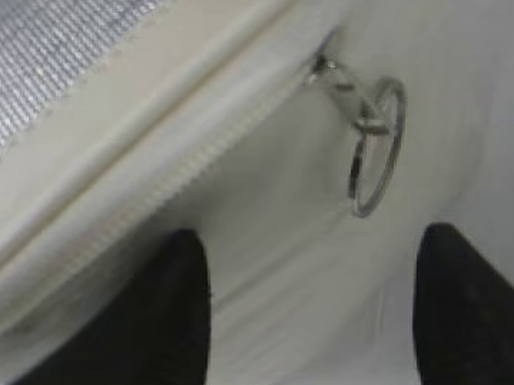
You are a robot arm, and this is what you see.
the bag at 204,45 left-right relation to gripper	left
